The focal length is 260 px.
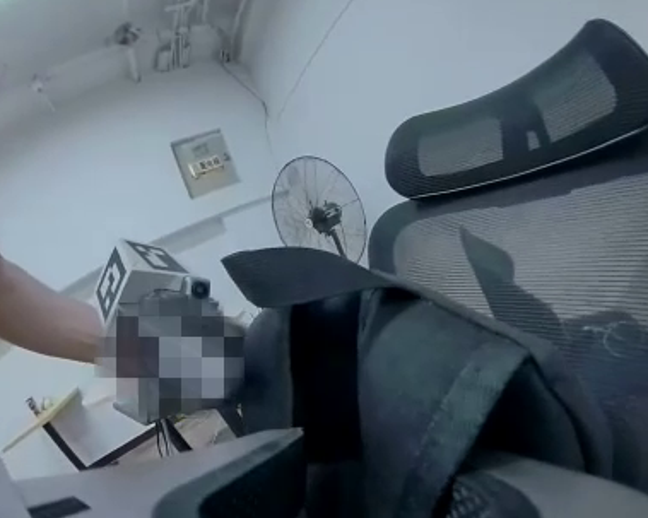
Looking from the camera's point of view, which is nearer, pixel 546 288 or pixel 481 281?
pixel 546 288

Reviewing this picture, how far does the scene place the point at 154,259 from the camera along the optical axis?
23.2 cm

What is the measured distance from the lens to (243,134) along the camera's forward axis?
2338 millimetres

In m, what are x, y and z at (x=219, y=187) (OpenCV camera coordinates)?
(-0.903, -0.635, 2.217)

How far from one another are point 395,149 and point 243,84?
8.788 ft

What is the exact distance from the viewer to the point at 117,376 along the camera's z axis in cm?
17.6

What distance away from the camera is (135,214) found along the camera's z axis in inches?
74.90

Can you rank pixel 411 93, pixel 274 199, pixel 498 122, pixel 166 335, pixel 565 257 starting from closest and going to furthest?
pixel 166 335, pixel 565 257, pixel 498 122, pixel 411 93, pixel 274 199

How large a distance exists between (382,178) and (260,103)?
166.9cm

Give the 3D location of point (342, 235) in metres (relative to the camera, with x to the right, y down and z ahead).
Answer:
(0.120, -0.158, 1.691)

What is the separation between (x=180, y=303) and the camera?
0.210 meters

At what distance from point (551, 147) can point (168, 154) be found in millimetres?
2531

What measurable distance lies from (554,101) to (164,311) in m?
0.445

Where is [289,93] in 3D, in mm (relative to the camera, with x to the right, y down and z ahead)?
(-290, -1327, 1961)

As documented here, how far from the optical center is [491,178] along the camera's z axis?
28.3 cm

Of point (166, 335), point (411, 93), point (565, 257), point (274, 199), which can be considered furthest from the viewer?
point (274, 199)

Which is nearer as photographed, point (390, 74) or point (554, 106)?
point (554, 106)

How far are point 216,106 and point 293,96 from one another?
2.712ft

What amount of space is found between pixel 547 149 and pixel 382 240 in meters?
0.290

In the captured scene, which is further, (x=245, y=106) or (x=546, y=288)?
(x=245, y=106)

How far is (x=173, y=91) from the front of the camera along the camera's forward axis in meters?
2.095

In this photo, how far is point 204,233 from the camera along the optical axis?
2164 mm

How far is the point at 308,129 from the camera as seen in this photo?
6.340 feet
